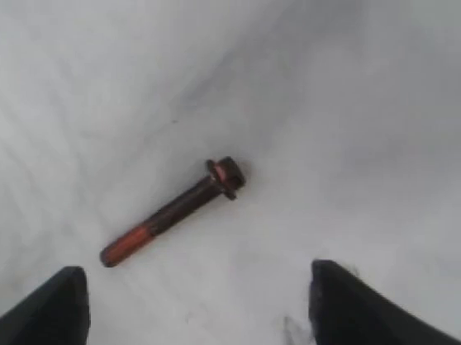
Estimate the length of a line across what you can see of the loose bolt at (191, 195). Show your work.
True size ~ 7.0 cm
Endpoints: (117, 237), (240, 169)
Size in pixels = sqrt((240 - 117)**2 + (237 - 169)**2) = 141 px
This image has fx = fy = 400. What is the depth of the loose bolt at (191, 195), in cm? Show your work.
Depth = focal length * true size / size in pixels = 400 * 7.0 / 141 = 19.9 cm
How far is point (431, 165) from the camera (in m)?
0.18
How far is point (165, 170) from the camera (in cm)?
19.4
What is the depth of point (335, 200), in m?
0.19
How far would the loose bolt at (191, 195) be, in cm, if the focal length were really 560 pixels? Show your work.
Depth = focal length * true size / size in pixels = 560 * 7.0 / 141 = 27.8 cm
